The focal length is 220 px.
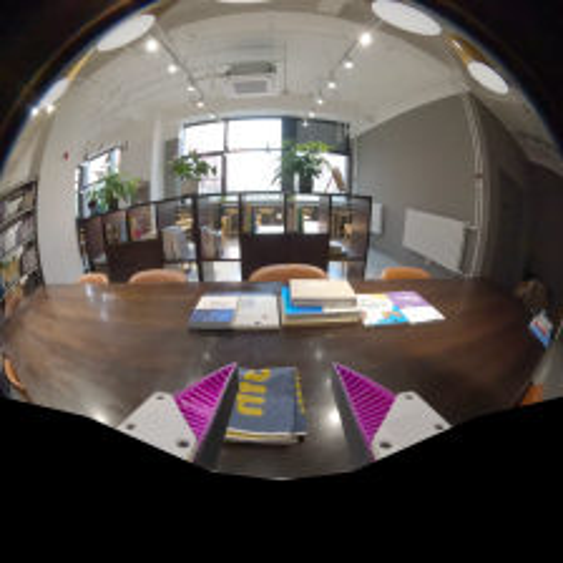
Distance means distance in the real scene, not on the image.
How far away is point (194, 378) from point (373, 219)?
519.0 centimetres

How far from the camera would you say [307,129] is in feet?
16.291

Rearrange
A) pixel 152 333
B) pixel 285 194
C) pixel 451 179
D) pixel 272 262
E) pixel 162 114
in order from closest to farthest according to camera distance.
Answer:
pixel 152 333
pixel 285 194
pixel 272 262
pixel 451 179
pixel 162 114

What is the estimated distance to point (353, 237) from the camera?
2177 mm

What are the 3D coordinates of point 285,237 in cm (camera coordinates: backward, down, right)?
(-177.3, -35.3, 2.7)

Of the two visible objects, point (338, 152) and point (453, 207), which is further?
point (338, 152)

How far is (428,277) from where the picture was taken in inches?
44.79

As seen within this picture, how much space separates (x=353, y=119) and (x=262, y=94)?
2.393 m

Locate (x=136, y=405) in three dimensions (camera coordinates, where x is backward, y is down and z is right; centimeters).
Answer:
(-36.1, 29.3, -33.9)

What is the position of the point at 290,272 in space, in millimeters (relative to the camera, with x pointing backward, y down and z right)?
(-1144, -42, 43)

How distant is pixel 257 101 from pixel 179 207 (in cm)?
354.0

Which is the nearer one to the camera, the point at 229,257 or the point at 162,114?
the point at 229,257

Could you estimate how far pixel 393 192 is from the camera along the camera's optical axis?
378.0cm

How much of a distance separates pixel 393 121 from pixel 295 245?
3810 millimetres

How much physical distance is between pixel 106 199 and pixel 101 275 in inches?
41.62

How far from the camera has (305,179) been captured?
1.726 m

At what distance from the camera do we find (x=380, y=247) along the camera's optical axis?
460.9 centimetres

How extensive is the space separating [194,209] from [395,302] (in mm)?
1607

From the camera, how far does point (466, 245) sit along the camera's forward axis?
2.056 metres

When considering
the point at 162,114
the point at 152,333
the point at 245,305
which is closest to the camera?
the point at 152,333

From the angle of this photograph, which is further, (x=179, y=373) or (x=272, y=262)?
(x=272, y=262)

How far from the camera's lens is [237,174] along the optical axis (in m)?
5.368

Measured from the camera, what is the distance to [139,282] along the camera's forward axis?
3.425 ft
